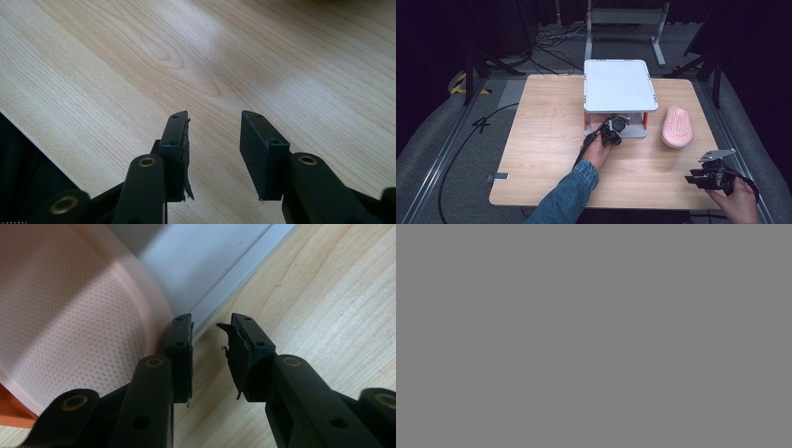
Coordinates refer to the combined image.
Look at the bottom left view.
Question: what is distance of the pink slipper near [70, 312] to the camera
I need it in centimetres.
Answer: 11 cm

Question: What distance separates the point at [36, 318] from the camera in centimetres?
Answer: 11 cm

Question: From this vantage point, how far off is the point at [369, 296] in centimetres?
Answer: 12 cm

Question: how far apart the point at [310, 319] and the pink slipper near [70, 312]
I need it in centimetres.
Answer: 13 cm

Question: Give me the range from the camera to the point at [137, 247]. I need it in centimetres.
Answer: 13 cm

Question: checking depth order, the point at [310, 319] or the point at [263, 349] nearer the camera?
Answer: the point at [263, 349]

